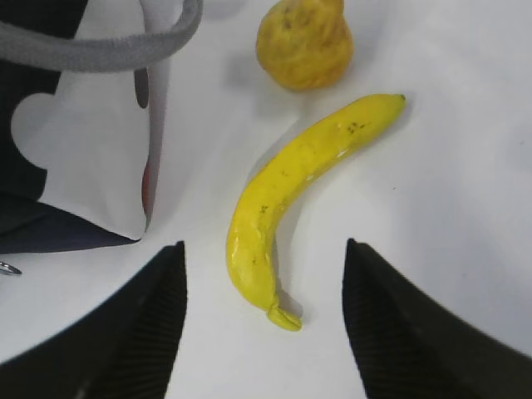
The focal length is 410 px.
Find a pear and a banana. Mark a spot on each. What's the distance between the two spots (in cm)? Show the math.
Pear: pixel (303, 42), depth ≈ 28.6 cm
Banana: pixel (291, 187), depth ≈ 28.4 cm
Offset across the image ≈ 10.1 cm
Depth offset = 28.6 − 28.4 = 0.2 cm
Straight-line distance = √(offset across the image² + depth offset²) = √(10.1² + 0.2²) = 10.1 cm
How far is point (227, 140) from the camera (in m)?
0.333
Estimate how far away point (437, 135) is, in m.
0.323
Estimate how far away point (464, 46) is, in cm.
34.2
